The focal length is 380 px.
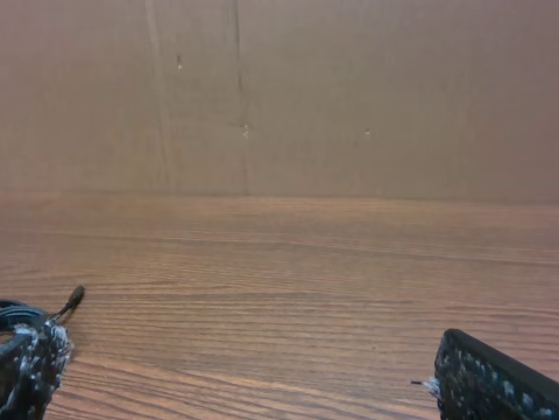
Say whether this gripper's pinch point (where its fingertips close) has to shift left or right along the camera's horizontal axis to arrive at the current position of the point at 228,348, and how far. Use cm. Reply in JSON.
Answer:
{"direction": "left", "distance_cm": 4.0}

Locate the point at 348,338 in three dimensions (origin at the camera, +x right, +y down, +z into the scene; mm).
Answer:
(62, 117, 350)

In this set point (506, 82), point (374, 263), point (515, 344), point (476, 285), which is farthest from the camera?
point (506, 82)

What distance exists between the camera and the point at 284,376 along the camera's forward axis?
0.313 m

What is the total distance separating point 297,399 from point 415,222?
1.101ft

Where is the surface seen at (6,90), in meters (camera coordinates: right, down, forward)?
(-0.502, -0.219, 0.654)

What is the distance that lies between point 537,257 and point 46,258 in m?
0.620

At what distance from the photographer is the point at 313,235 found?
0.526 metres

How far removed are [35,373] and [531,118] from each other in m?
0.637

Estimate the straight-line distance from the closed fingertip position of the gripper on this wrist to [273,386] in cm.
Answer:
23.5

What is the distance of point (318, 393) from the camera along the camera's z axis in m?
0.298

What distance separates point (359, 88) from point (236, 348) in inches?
16.01

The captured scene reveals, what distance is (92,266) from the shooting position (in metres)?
0.470

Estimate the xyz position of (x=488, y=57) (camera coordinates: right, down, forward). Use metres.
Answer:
(0.279, -0.204, 0.522)

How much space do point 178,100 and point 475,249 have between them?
485mm

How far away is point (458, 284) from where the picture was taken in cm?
41.7

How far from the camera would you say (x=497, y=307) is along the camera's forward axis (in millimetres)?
383

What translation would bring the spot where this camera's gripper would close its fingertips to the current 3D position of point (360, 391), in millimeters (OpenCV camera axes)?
(69, 107, 205)

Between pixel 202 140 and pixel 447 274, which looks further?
pixel 202 140

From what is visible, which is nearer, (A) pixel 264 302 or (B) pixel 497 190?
(A) pixel 264 302

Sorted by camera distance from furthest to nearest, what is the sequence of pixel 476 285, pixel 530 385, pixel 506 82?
pixel 506 82, pixel 476 285, pixel 530 385

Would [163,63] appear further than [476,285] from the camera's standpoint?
Yes

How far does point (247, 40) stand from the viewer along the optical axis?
558 millimetres

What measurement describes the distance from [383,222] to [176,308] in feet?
1.030

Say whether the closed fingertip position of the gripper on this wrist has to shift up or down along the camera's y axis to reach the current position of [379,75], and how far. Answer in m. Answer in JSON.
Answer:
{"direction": "up", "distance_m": 0.228}

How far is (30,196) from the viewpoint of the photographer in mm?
702

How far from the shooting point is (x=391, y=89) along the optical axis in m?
0.557
